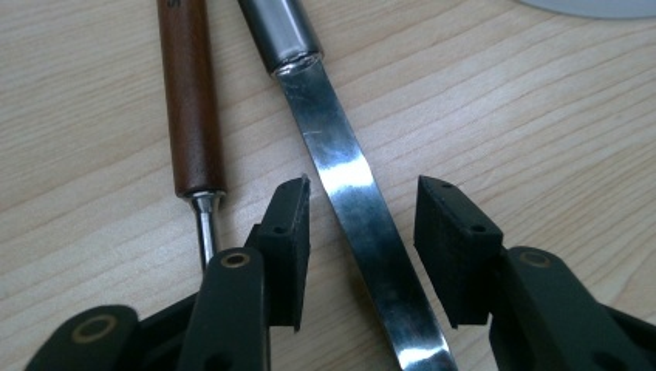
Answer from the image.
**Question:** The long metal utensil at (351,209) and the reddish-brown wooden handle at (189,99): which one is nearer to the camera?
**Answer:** The long metal utensil.

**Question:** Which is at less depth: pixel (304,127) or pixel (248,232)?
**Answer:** Pixel (304,127).

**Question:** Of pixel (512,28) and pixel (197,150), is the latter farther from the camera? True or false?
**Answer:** False.

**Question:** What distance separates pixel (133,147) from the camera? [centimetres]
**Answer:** 12.9cm.

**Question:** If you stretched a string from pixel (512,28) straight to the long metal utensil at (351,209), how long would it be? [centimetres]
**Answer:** 11.1cm.

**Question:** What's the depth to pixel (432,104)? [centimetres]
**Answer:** 13.3cm.

